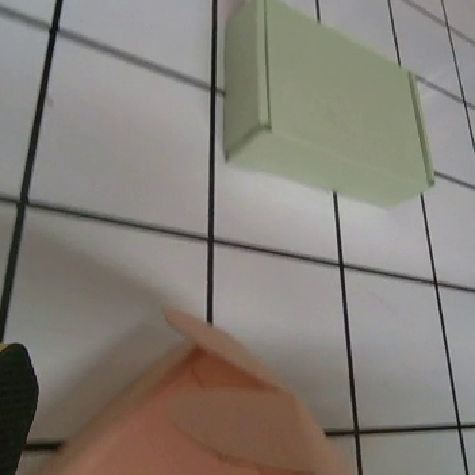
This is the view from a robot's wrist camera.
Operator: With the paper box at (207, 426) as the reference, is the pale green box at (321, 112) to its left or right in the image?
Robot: Right.
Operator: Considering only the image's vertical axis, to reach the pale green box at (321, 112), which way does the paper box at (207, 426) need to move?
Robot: Up.
